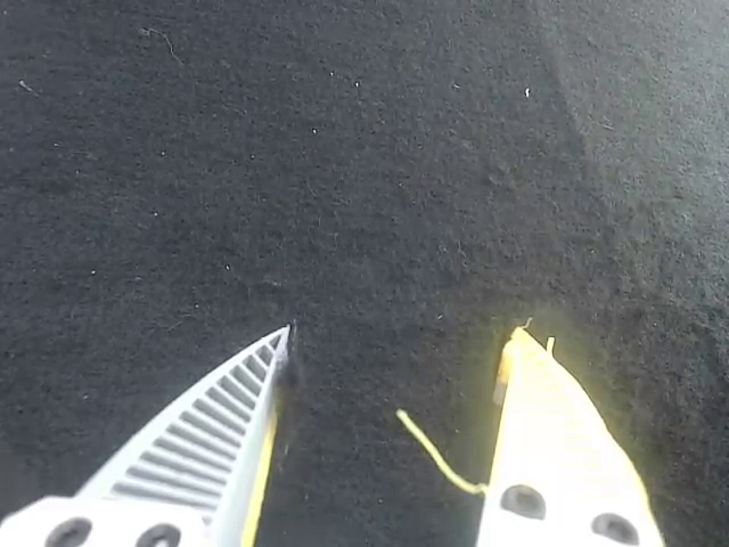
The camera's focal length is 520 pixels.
Question: Need to know if the spot at pixel (x=668, y=495) is further from the camera than the spot at pixel (x=594, y=58). Write 1 for yes and 0 for no.
Answer: 0

Question: What's the range from the camera to the spot at pixel (x=578, y=286) (mm)? Roughly is fine. Number only.
Answer: 233

Question: closer one? the spot at pixel (x=374, y=364) / the spot at pixel (x=586, y=316)
Answer: spot at pixel (x=374, y=364)

Question: In this picture, how far from the camera is the spot at pixel (x=169, y=124) (mm)? Roughly is fine. Number only.
Answer: 213

Question: How far from the camera would you say the spot at pixel (x=677, y=385) is (mm)? Roughly is fine. Number only.
Answer: 222

Question: How far are the spot at pixel (x=594, y=58) and the spot at pixel (x=169, y=124) from each other (mm)? Roughly is fine. Number only.
Answer: 252

